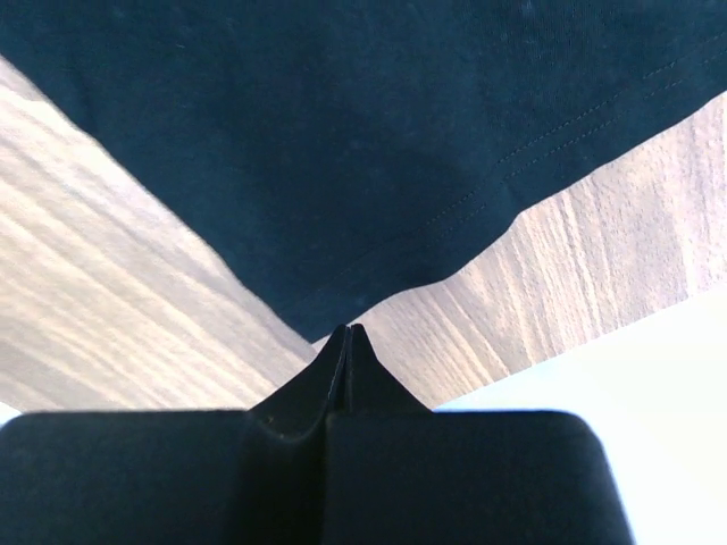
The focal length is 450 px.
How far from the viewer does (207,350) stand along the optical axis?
0.601ft

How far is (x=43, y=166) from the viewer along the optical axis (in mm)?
129

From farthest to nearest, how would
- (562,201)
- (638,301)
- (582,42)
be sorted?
(638,301) → (562,201) → (582,42)

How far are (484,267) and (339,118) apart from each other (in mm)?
81

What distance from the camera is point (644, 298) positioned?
19.8 centimetres

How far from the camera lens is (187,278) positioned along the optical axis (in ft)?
0.53

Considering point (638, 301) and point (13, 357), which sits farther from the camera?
point (638, 301)

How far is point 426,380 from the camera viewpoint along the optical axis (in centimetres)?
21.4

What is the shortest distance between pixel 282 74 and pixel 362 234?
0.06 metres

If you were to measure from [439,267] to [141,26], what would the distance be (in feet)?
0.39

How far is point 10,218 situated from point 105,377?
0.08 metres

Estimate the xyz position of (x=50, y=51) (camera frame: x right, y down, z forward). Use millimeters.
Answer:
(-80, -57, 112)

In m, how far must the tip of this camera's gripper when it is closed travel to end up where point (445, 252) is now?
0.05

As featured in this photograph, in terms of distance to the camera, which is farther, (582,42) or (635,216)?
(635,216)

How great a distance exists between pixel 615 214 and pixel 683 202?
2.7cm

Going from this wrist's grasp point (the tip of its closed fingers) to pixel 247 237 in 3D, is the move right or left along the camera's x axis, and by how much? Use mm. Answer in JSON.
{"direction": "left", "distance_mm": 35}

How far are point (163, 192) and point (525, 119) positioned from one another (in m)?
0.12

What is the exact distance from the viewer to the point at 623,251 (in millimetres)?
179

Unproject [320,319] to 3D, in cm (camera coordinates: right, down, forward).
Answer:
(-1.8, 1.7, 18.0)

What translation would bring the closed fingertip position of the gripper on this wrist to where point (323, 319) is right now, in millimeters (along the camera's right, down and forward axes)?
(-12, -2, 31)

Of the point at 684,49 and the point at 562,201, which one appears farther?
the point at 562,201

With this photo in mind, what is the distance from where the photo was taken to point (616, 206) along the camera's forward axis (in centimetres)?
16.5

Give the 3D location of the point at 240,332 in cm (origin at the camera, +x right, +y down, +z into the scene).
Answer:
(-5.0, 2.2, 17.9)

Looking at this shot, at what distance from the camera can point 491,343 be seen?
202mm

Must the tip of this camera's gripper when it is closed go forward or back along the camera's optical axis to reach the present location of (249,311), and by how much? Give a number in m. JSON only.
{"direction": "forward", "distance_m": 0.025}

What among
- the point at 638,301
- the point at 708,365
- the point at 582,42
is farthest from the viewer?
the point at 708,365

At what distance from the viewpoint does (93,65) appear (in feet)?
0.38
